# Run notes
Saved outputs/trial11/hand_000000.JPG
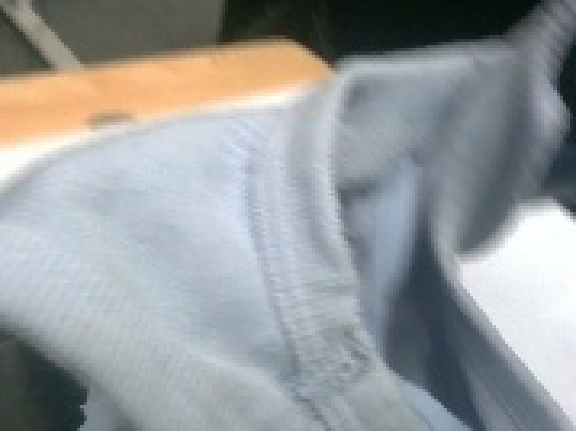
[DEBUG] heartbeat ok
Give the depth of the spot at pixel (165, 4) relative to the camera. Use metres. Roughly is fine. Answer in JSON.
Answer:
{"answer_m": 2.1}
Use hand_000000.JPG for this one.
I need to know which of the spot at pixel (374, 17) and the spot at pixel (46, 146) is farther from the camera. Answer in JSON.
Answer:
{"answer": "spot at pixel (374, 17)"}
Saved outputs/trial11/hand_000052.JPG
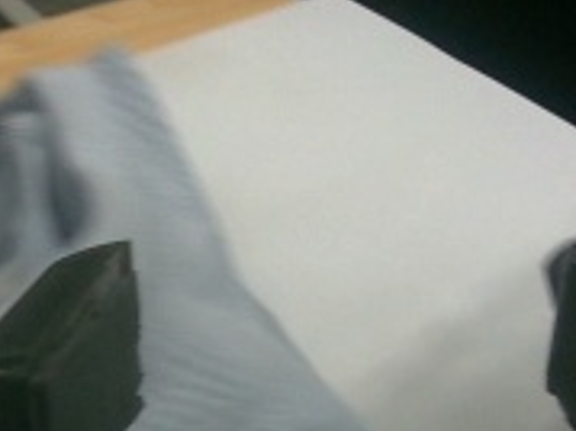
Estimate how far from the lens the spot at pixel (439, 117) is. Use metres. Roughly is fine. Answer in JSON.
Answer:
{"answer_m": 0.5}
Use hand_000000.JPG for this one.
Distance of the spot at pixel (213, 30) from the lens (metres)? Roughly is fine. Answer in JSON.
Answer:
{"answer_m": 2.0}
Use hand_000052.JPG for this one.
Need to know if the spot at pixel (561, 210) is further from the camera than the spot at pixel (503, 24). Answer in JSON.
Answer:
{"answer": false}
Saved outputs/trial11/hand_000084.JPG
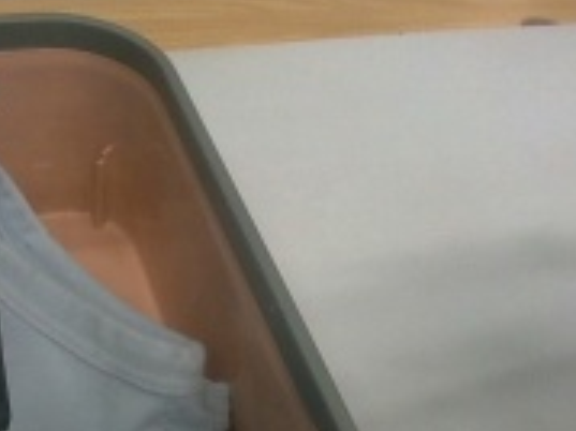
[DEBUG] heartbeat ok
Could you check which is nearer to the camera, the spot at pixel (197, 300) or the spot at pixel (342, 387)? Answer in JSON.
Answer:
{"answer": "spot at pixel (197, 300)"}
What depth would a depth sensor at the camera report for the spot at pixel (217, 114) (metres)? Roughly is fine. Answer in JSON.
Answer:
{"answer_m": 0.4}
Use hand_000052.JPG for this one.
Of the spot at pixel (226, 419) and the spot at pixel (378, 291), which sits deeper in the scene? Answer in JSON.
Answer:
{"answer": "spot at pixel (378, 291)"}
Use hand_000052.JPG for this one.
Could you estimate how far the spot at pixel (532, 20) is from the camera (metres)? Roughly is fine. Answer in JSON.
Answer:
{"answer_m": 1.0}
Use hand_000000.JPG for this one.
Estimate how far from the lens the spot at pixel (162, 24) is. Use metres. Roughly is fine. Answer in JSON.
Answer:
{"answer_m": 2.0}
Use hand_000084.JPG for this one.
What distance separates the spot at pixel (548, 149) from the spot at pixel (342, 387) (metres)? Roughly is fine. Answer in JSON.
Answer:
{"answer_m": 0.2}
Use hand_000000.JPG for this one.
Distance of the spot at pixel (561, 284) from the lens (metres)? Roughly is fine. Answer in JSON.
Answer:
{"answer_m": 0.5}
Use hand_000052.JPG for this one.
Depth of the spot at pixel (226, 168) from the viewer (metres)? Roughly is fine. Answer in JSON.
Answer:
{"answer_m": 0.4}
